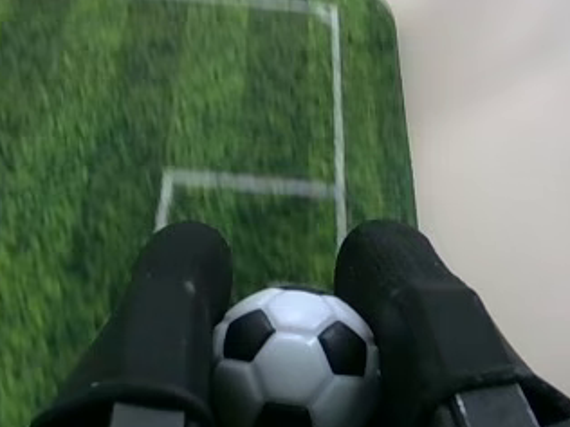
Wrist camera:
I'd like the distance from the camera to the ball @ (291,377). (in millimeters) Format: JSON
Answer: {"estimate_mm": 77}
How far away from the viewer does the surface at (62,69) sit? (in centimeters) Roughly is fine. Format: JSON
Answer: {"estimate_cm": 13}
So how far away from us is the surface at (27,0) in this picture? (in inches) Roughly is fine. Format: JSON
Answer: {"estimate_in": 6}
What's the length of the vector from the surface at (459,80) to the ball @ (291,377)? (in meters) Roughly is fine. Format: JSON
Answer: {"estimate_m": 0.09}
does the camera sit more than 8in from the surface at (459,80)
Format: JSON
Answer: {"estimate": false}
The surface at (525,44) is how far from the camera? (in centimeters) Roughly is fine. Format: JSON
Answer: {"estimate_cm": 16}
